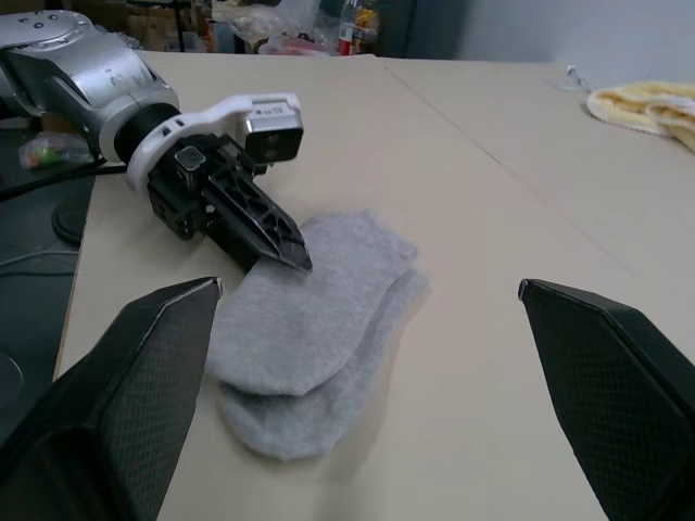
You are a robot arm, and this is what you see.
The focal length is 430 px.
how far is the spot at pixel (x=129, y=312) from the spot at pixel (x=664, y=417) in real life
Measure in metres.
Approximately 0.085 m
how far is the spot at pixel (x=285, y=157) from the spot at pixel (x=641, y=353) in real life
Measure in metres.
Approximately 0.246 m
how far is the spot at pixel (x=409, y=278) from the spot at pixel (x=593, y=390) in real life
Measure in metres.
Approximately 0.205 m
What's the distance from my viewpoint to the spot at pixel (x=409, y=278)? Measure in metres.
Approximately 0.279 m
